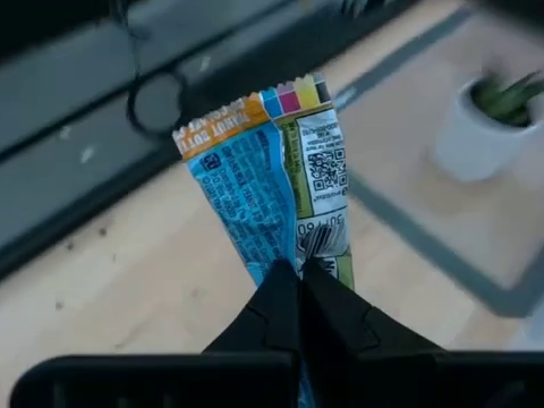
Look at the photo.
Estimate the distance that separates the blue-wrapped granola bar at (255, 180) and the wrapper at (291, 252).
=> 2.2 centimeters
Is it point (508, 247) or the blue-wrapped granola bar at (255, 180) that's farther from the camera?
=> Point (508, 247)
How far is the wrapper at (291, 252) from me, looking through this camera?
=> 10.2 centimeters
Point (374, 324) vs point (516, 190): is the first one farther from the camera?
=> Nope
Measure how far point (269, 231) and point (328, 231) are from each other.
=> 1.6 centimeters
